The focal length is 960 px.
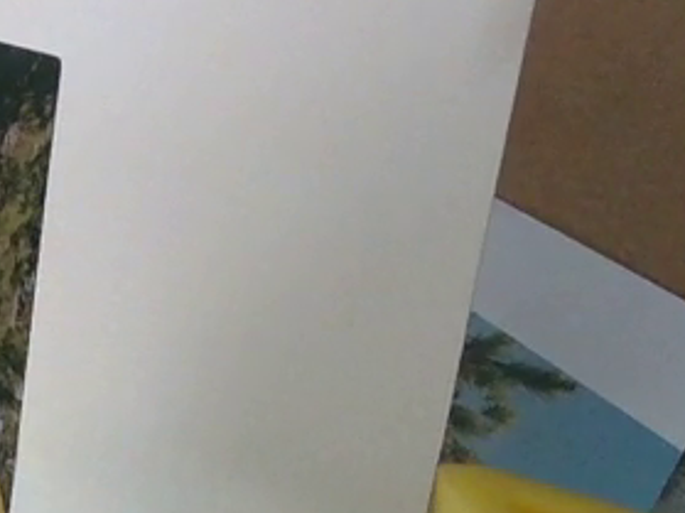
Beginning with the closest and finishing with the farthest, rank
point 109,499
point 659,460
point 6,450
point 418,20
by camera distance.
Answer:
point 418,20, point 109,499, point 659,460, point 6,450

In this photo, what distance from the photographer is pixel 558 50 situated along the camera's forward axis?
144 mm

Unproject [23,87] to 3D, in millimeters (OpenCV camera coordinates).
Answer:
(-85, -45, 246)

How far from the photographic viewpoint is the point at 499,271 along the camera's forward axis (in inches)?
5.74

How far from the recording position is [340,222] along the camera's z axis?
0.091 metres

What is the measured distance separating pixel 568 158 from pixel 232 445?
0.068m

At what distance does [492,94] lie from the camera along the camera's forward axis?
84mm

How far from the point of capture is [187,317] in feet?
0.322

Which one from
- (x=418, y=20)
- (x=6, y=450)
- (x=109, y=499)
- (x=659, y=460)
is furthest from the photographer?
(x=6, y=450)

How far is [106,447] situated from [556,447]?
0.207ft

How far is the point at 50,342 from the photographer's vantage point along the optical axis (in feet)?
0.342

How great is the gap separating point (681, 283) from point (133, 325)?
0.231ft

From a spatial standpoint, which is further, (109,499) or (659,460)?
(659,460)

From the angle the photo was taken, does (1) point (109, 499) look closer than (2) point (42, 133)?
Yes

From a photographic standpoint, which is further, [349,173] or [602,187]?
[602,187]

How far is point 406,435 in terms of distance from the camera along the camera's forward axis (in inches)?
3.74

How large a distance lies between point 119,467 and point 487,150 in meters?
0.052

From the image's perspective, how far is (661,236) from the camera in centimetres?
13.1

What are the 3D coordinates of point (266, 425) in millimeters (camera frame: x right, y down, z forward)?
(-8, 17, 98)

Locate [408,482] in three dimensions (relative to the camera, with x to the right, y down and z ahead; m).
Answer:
(0.006, 0.021, 0.096)

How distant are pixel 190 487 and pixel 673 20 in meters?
0.088

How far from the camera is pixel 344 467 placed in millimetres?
97

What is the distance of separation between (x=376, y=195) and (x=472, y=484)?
2.7 cm
